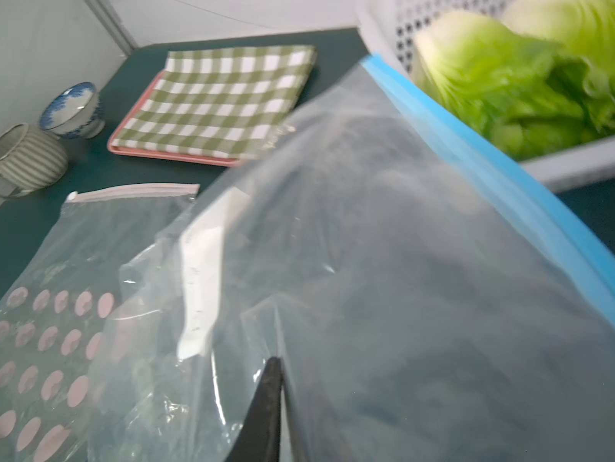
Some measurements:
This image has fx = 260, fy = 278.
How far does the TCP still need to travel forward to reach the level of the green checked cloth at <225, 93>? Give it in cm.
42.2

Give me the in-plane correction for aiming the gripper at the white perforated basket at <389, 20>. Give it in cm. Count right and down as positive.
[11.5, -15.1]

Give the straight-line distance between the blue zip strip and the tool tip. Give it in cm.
13.6

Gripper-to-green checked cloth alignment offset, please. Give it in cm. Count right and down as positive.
[-10.6, -7.9]

